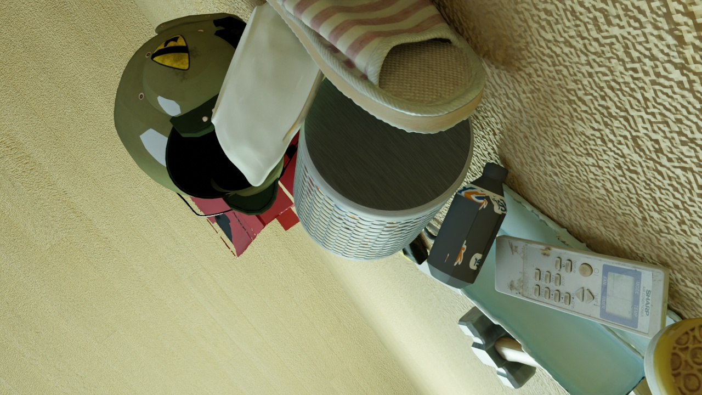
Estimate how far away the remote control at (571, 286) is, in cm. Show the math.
Opposite edges: (495, 269), (666, 304)
True size across the line of sight ≈ 13.6 cm
Size in pixels = sqrt((666 - 495)^2 + (304 - 269)^2) = 175 px
Focal length ≈ 500 px
Distance = focal length * true size / size in pixels = 500 * 13.6 / 175 = 38.9 cm
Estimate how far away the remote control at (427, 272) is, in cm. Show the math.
Opposite edges: (423, 262), (461, 295)
True size across the line of sight ≈ 8.5 cm
Size in pixels = sqrt((461 - 423)^2 + (295 - 262)^2) = 50 px
Distance = focal length * true size / size in pixels = 500 * 8.5 / 50 = 85.0 cm
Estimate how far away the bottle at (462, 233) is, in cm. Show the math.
Opposite edges: (498, 164), (444, 283)
True size across the line of sight ≈ 11.3 cm
Size in pixels = sqrt((498 - 444)^2 + (283 - 164)^2) = 131 px
Distance = focal length * true size / size in pixels = 500 * 11.3 / 131 = 43.1 cm
